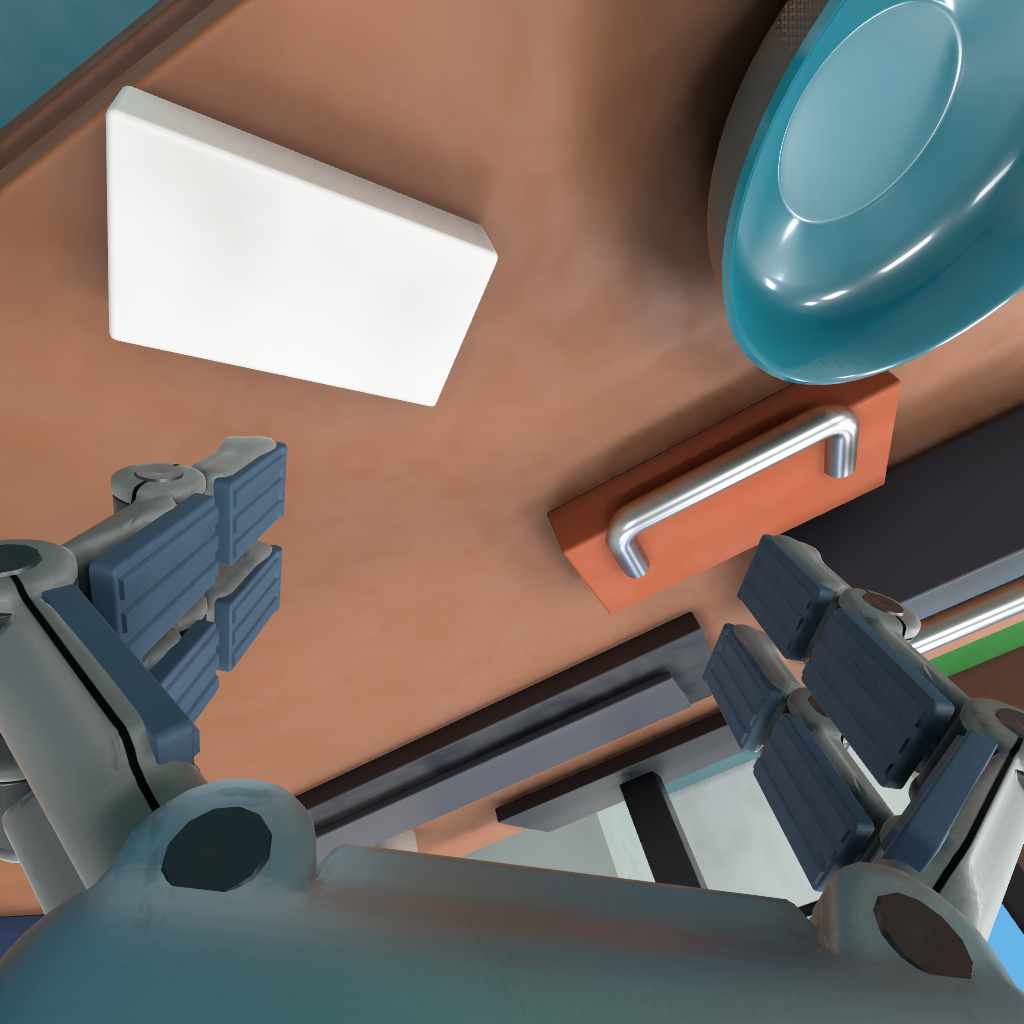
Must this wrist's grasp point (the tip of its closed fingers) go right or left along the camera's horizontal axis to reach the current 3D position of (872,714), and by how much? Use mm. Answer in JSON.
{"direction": "right", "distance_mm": 63}

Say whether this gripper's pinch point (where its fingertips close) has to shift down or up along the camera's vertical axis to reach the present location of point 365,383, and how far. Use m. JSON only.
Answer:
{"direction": "up", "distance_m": 0.060}

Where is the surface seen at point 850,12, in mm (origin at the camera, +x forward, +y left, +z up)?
(161, -97, 144)

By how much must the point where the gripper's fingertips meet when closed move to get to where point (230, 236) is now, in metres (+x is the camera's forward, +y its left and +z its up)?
(0.000, 0.075, 0.089)

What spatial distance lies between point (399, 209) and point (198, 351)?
7.4 centimetres

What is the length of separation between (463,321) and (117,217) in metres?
0.094

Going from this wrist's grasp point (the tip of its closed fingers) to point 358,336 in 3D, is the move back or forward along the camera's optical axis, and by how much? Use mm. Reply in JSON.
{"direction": "forward", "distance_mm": 31}

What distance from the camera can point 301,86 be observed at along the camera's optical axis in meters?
0.148

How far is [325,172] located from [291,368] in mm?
58

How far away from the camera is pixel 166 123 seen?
132 millimetres

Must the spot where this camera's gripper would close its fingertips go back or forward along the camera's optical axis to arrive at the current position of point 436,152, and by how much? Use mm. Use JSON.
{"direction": "forward", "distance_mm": 20}

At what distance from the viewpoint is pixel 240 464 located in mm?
115

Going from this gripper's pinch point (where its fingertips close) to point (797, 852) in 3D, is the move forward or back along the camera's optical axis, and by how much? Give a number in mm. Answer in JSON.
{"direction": "back", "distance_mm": 36}

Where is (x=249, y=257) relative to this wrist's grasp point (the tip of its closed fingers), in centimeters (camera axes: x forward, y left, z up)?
(0.5, 7.3, 8.5)

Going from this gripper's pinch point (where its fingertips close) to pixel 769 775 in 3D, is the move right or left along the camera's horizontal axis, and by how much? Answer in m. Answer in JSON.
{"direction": "right", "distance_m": 0.057}

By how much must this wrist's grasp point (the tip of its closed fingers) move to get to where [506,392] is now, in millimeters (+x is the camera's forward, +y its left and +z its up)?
(93, 3, 67)

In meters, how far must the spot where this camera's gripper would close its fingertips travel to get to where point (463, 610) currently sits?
0.223

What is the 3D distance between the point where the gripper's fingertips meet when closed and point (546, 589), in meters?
0.228

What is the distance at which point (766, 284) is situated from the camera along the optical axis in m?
0.215

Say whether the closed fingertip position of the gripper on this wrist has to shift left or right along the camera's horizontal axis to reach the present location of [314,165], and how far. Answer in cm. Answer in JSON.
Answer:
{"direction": "left", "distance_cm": 5.6}
